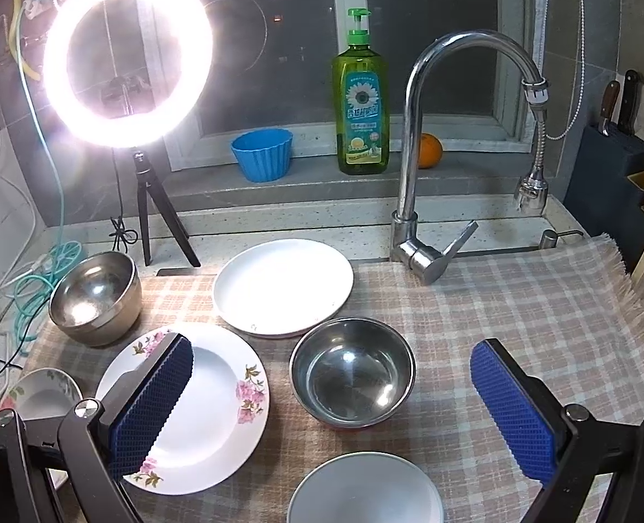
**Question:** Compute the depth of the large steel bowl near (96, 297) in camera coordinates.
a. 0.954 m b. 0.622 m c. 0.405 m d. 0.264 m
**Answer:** c

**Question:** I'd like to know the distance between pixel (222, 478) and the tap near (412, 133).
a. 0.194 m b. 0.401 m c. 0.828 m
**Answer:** b

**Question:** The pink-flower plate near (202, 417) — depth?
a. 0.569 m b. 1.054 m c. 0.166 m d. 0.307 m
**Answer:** d

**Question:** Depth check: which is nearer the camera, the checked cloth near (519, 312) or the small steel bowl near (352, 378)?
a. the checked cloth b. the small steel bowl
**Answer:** b

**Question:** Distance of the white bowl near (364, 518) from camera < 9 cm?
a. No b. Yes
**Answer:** a

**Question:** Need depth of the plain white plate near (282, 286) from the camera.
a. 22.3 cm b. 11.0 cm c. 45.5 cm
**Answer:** c

